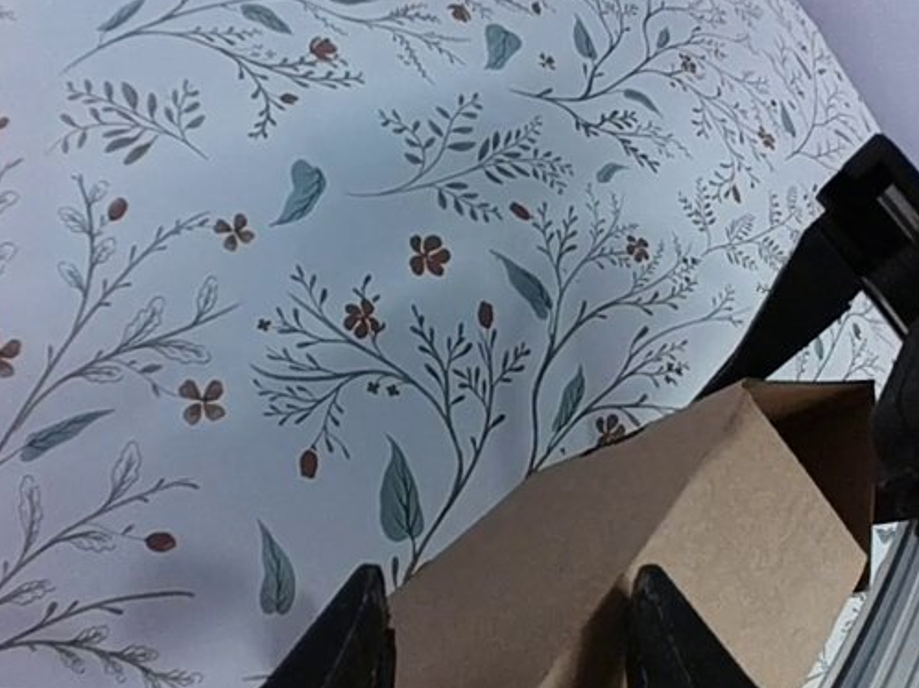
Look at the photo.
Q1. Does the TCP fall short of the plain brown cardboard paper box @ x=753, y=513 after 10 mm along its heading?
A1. Yes

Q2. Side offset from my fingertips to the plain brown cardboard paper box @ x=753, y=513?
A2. 5.0 cm right

